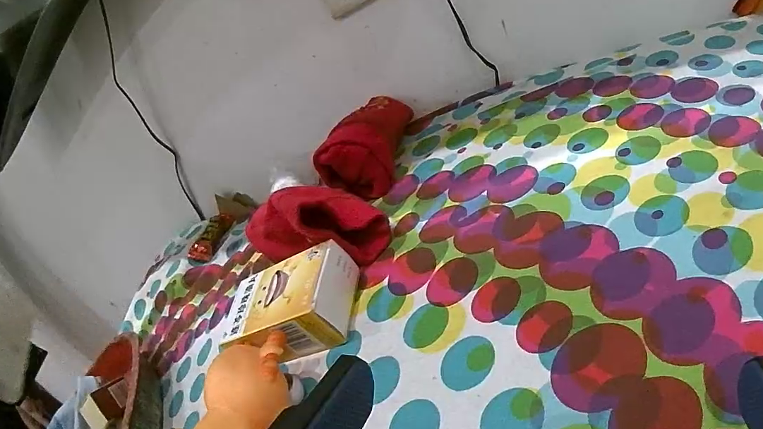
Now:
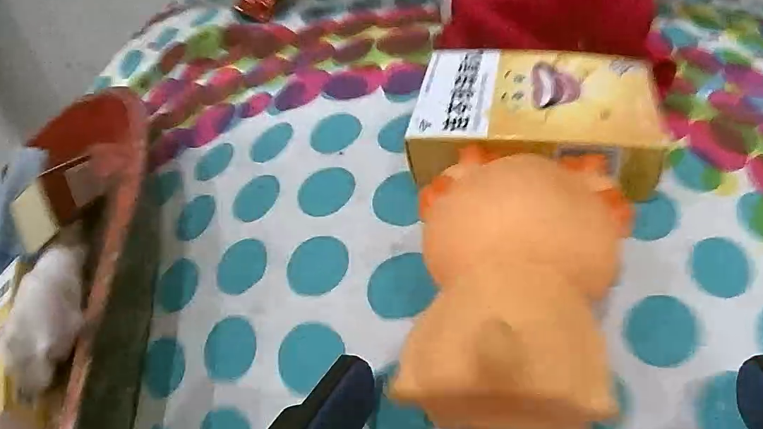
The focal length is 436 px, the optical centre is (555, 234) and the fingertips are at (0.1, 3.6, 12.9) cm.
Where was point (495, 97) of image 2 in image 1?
[252, 305]
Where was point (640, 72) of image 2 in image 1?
[322, 253]
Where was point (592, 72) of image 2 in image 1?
[296, 267]
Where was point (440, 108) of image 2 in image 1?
[232, 321]
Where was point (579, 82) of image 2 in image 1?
[287, 278]
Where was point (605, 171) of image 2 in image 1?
[276, 342]
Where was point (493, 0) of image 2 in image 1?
[260, 232]
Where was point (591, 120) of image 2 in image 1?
[282, 306]
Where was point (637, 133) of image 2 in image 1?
[299, 307]
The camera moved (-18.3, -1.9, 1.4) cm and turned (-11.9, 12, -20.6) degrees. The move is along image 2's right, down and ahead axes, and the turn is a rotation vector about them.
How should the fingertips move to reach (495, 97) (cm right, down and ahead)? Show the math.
In image 1: (252, 305)
Lens distortion: too large to triangulate
Depth ≈ 14.3 cm
Right of the camera ≈ -2.1 cm
Down from the camera ≈ -4.7 cm
From the fingertips = (right, down, depth) - fingertips = (-2.1, -4.7, 14.3) - (0.1, 3.6, 12.9) = (-2.2, -8.3, 1.4) cm
Between the fingers? no
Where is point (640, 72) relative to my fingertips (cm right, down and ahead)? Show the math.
In image 1: (322, 253)
Lens distortion: too large to triangulate
Depth ≈ 15.6 cm
Right of the camera ≈ 3.3 cm
Down from the camera ≈ -6.2 cm
From the fingertips = (right, down, depth) - fingertips = (3.3, -6.2, 15.6) - (0.1, 3.6, 12.9) = (3.2, -9.8, 2.7) cm
Between the fingers? no
